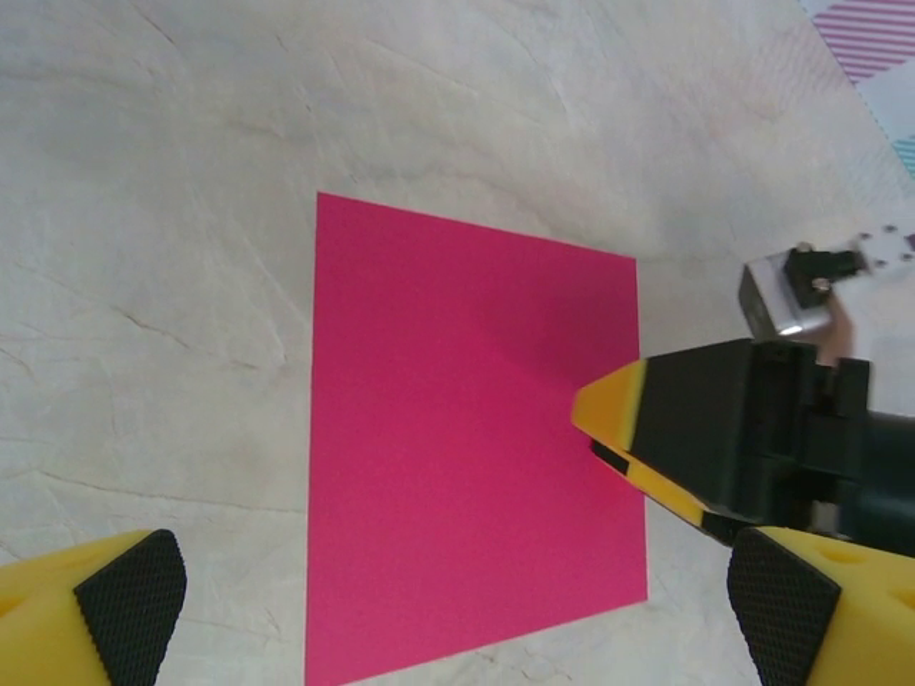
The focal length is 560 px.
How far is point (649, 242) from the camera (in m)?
0.33
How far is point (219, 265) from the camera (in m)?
0.20
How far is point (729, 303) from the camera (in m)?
0.37
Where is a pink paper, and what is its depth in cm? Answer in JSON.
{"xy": [472, 528], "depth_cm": 24.7}
